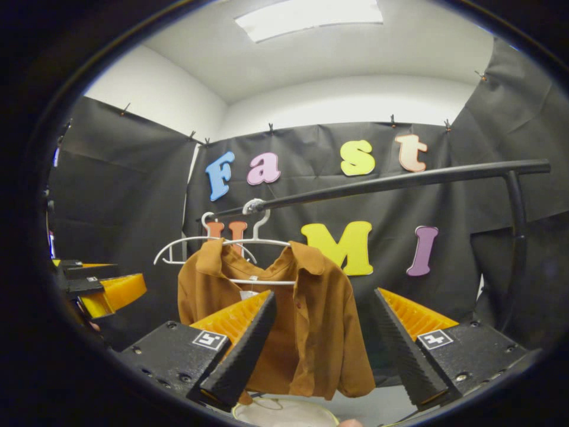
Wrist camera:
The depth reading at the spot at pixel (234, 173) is 46.1 in.
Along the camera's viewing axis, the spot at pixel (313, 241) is 35.9 in out.
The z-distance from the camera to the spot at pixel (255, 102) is 71.9 in.
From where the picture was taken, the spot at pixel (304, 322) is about 11.2 in away.
